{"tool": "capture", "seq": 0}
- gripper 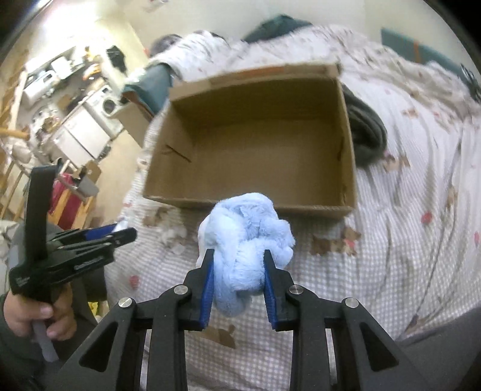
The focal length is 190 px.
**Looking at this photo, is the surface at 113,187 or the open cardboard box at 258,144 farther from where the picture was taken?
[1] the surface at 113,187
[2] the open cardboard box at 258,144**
1

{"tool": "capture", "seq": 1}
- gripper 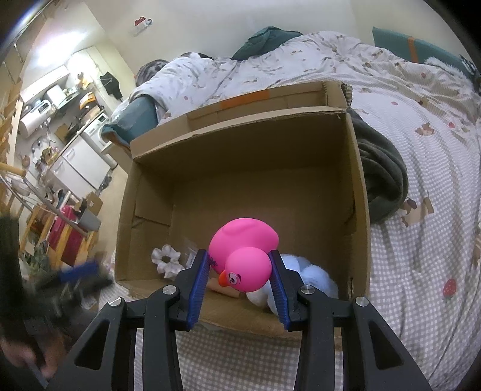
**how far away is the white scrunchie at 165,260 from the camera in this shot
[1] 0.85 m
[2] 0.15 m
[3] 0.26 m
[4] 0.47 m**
3

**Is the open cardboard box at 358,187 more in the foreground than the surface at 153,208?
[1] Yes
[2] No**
1

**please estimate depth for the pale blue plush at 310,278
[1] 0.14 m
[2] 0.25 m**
1

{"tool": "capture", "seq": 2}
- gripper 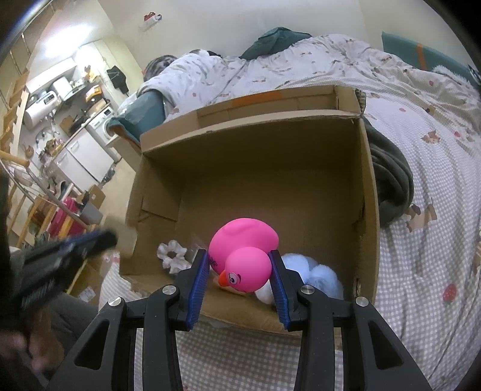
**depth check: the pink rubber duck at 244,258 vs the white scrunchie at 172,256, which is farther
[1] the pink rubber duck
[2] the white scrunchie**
2

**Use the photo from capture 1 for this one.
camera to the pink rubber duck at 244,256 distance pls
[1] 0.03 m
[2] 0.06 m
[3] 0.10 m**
3

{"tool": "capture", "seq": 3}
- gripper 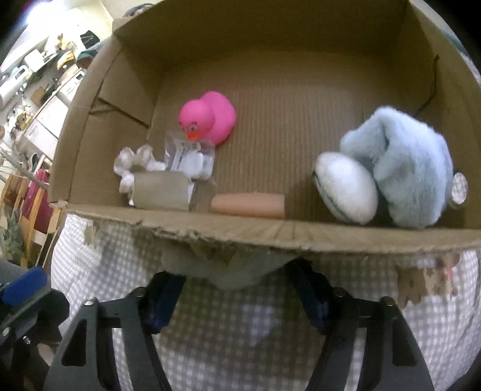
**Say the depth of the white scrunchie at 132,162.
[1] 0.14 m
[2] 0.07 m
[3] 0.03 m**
1

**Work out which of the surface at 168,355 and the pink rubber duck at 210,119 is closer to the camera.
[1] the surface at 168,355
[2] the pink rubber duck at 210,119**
1

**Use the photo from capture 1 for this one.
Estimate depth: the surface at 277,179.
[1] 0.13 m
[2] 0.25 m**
2

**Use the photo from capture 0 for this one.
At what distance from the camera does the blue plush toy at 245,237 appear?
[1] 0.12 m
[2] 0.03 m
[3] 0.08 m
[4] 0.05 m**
1

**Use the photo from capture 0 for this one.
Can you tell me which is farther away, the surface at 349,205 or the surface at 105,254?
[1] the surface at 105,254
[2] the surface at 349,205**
2

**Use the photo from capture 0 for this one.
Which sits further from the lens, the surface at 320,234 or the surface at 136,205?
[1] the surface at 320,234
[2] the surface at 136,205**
2

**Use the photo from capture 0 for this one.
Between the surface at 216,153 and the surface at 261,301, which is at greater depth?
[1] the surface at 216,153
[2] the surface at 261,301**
1

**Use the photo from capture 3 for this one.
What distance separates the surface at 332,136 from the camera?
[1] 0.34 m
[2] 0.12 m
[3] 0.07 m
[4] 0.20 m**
2

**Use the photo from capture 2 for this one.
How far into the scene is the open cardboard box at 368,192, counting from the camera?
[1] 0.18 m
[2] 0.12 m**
2

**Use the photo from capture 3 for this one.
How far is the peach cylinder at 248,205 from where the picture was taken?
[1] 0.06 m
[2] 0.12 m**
2

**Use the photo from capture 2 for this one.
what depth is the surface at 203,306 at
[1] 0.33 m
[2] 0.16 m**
2

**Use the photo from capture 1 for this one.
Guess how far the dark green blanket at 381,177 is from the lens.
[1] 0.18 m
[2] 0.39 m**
1

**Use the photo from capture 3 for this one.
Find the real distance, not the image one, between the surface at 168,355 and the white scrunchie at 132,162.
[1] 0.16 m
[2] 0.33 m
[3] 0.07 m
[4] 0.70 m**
1

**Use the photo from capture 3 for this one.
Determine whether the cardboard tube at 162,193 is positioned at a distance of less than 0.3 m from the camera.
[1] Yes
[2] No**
1

